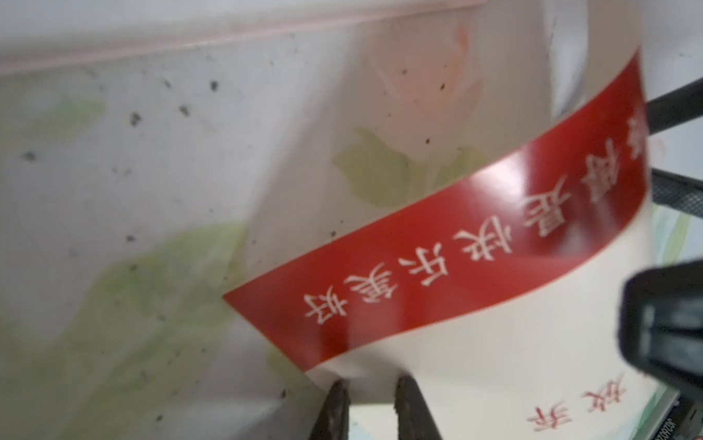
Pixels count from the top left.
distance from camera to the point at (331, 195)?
8.4 centimetres
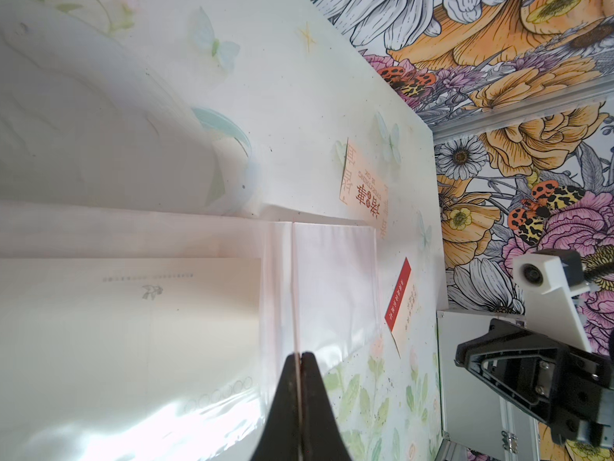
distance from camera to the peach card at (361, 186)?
38.3 centimetres
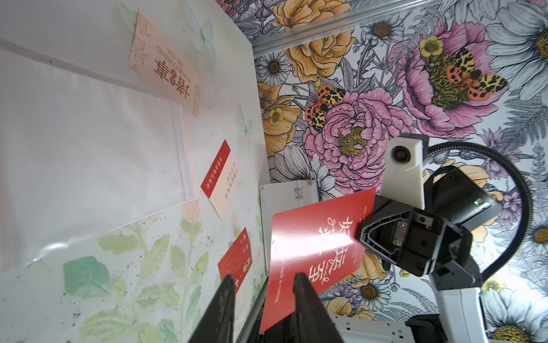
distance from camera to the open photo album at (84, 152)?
19.3 centimetres
